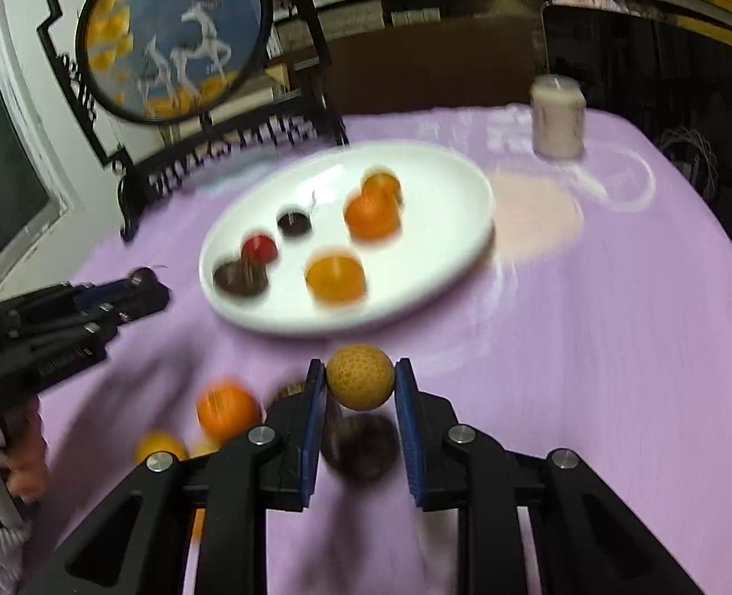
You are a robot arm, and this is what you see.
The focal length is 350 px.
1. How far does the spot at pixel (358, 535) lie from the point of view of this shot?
approx. 0.138m
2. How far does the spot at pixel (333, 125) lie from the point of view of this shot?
approx. 0.433m
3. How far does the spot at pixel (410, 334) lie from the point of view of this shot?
approx. 0.217m
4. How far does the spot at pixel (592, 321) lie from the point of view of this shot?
approx. 0.182m
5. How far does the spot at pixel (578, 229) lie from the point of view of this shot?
approx. 0.242m
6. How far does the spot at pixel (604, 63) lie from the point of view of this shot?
approx. 1.481m
